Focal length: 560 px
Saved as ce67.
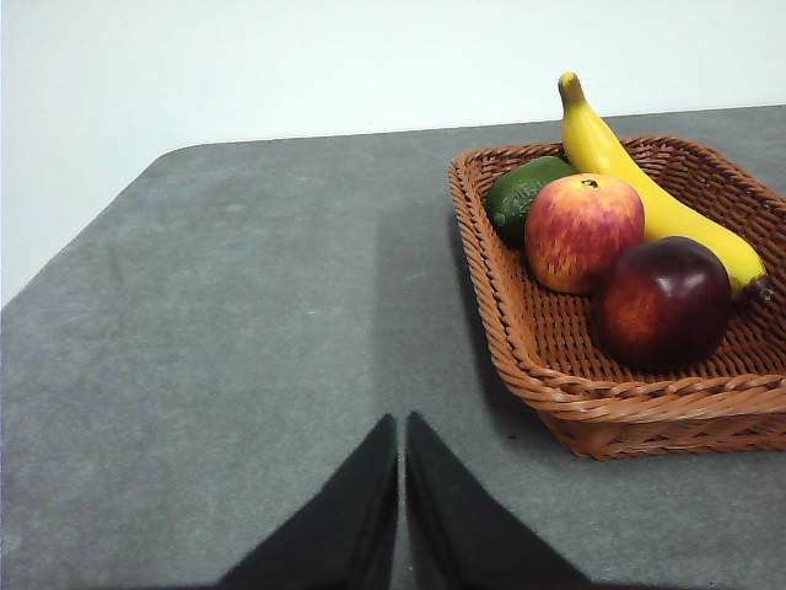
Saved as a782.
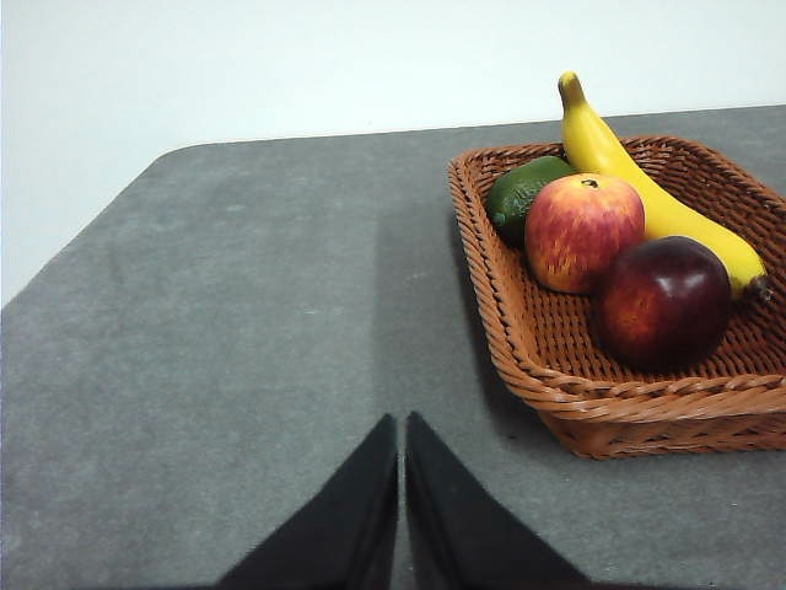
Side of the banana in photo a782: right.
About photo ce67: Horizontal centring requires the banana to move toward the left.
